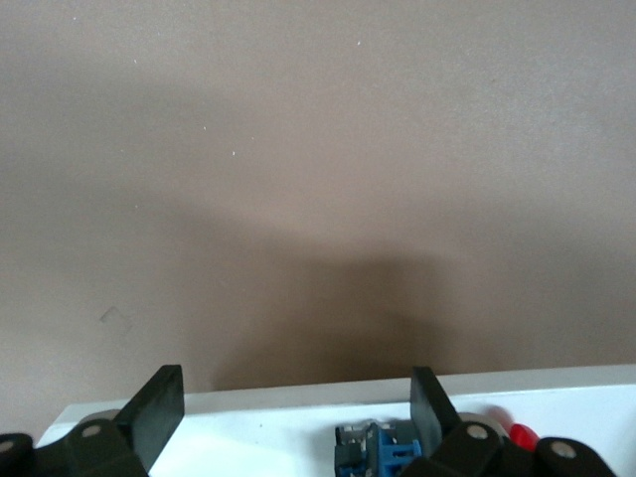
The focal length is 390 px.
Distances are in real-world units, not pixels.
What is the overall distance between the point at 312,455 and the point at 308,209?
160 millimetres

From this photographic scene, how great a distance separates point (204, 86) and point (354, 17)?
0.350 ft

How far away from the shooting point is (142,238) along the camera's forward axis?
0.293m

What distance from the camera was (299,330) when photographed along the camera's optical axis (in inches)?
12.55

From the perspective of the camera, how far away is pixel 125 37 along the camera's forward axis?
9.69 inches

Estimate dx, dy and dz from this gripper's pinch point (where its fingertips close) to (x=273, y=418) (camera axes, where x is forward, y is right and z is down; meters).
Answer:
(0.010, -0.011, 0.018)

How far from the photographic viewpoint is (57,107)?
262 millimetres

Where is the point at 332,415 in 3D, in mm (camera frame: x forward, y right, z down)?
(175, 5, 79)

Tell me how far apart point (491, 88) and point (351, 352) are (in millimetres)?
225

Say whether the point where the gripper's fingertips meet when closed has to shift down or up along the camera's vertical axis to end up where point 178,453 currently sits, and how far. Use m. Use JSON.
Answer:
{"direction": "down", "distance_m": 0.039}

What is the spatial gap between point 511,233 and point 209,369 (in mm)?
271

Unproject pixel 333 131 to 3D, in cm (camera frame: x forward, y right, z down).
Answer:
(26.4, 0.8, -7.6)

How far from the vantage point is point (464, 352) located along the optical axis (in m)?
0.324

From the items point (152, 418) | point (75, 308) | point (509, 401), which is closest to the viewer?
point (152, 418)

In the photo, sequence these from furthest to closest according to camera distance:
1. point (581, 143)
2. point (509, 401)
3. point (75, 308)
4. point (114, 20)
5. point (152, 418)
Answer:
point (75, 308) > point (581, 143) > point (114, 20) > point (509, 401) > point (152, 418)

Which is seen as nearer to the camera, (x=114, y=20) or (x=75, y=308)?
(x=114, y=20)

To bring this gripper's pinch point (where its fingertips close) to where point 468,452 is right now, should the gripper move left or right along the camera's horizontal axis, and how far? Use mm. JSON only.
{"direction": "right", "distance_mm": 47}

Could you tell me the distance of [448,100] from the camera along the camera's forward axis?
0.255m

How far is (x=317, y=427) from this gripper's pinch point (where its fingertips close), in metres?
0.030

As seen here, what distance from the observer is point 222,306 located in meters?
0.313

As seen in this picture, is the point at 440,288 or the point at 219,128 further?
the point at 440,288

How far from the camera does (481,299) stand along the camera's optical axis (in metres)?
0.306

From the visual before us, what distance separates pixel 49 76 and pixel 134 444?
25.5cm

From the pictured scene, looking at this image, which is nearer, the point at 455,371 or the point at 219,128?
the point at 219,128

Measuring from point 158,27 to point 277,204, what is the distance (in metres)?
0.137

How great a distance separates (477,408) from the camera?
174 millimetres

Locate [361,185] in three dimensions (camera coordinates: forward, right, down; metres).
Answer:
(0.276, 0.029, -0.041)
